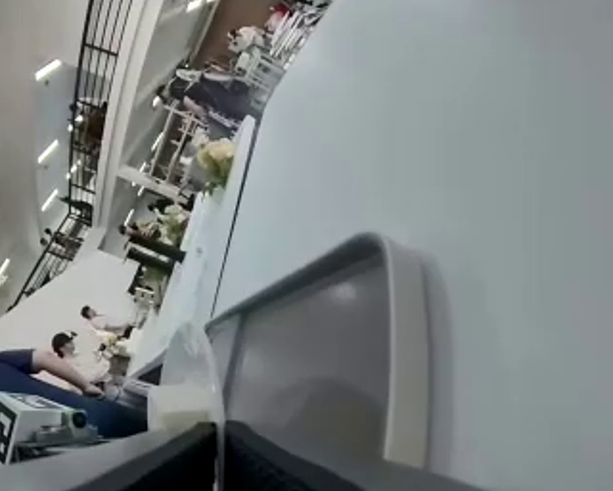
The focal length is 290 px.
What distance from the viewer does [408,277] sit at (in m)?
0.165

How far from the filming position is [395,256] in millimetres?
167

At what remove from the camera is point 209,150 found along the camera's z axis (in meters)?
0.863

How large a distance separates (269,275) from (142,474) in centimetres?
32.2

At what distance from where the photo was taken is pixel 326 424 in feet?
0.540

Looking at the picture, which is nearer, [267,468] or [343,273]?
[267,468]

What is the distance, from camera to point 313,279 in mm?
244

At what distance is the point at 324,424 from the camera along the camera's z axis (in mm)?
166

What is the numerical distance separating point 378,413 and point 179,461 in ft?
0.364

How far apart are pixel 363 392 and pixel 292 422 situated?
0.068m

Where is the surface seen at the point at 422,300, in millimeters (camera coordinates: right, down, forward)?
(65, 29, 164)

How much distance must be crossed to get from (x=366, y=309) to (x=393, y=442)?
3.35 inches

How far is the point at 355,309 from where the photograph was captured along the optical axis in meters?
0.197

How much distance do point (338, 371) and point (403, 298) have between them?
0.217 feet

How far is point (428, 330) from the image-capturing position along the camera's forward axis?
165 mm

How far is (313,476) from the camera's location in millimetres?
63

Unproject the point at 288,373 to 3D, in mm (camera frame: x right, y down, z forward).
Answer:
(-11, 102, 222)

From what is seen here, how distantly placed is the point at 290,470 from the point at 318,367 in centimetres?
13.7

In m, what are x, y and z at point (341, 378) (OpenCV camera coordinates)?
(0.025, 0.083, 0.176)
